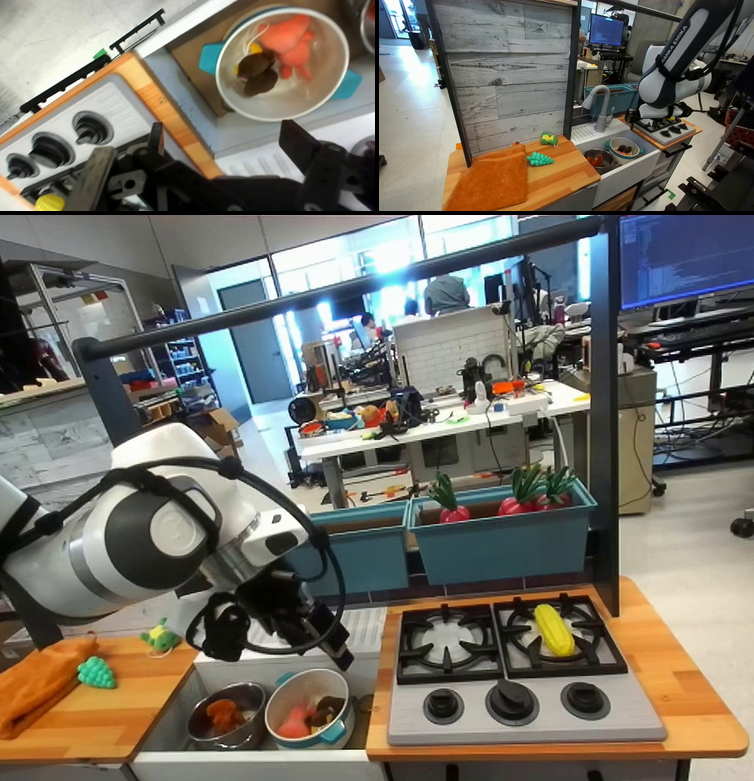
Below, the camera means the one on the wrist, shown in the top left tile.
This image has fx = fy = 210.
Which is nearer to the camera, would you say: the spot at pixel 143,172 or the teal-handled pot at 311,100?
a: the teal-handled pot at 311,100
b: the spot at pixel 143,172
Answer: b
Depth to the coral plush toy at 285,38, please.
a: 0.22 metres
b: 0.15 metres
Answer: a
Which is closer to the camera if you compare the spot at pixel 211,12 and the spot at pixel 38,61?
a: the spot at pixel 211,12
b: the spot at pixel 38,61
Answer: a
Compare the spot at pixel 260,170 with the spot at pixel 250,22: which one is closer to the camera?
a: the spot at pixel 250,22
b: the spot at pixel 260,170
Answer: a
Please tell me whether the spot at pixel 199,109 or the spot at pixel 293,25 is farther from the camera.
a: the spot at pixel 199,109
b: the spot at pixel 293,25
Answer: a
